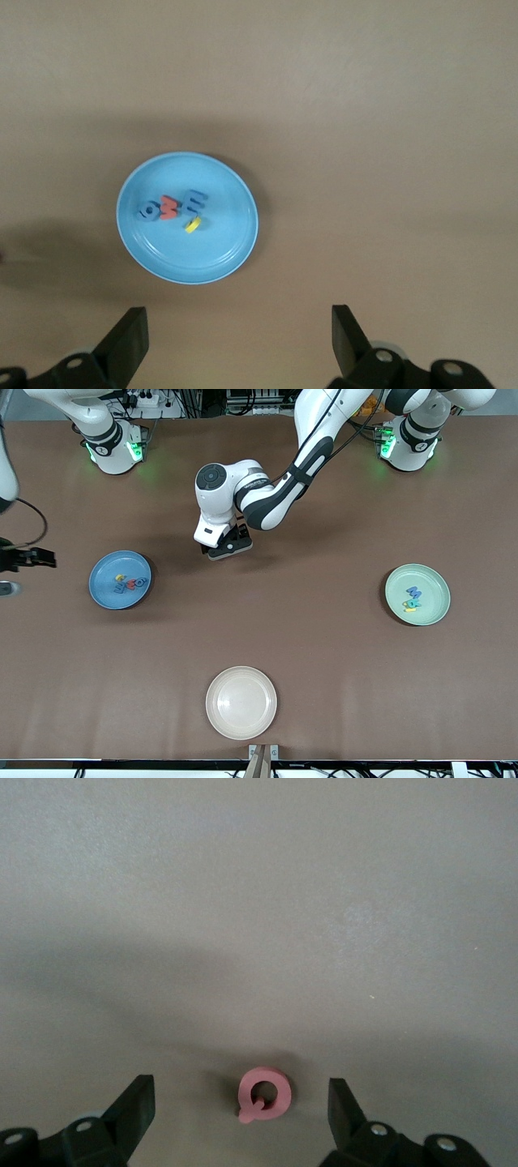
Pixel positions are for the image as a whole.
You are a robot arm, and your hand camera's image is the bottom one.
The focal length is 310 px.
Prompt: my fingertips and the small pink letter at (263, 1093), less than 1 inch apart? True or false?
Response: False.

